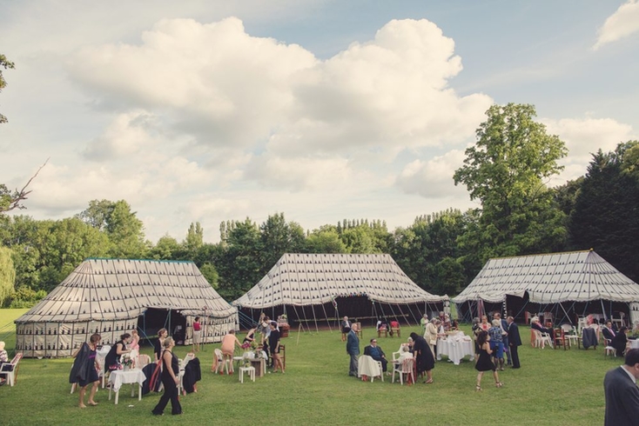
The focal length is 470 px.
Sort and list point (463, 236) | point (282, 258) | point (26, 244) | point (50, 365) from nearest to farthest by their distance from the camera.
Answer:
point (50, 365) < point (282, 258) < point (463, 236) < point (26, 244)

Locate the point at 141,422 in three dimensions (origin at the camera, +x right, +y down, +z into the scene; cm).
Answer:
(-309, 363, 812)

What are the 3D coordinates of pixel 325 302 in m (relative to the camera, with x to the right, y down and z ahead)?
(0.30, 4.75, 24.70)

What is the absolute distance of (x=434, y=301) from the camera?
25781mm

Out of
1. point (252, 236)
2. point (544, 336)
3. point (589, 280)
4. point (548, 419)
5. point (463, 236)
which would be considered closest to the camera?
point (548, 419)

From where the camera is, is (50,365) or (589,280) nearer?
(50,365)

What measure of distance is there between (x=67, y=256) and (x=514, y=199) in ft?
131

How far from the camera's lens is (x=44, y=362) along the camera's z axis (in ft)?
48.8

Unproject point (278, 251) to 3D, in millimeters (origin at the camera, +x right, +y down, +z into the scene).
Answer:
(-3323, 3113, 37656)

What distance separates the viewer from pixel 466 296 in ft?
84.3

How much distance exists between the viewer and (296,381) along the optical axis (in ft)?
37.8

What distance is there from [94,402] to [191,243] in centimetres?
2947

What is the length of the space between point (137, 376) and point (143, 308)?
8.42 metres

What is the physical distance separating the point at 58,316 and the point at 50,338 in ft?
2.41

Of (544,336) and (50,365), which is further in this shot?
(544,336)

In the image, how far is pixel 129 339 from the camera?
11.9 meters

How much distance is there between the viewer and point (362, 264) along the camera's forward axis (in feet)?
90.8

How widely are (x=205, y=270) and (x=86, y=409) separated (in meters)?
25.1

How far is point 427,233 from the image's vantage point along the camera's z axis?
138 feet

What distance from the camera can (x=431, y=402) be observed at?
9.27 meters

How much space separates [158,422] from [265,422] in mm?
1863

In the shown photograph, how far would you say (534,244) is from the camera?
29.4m

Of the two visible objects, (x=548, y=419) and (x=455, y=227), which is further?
(x=455, y=227)
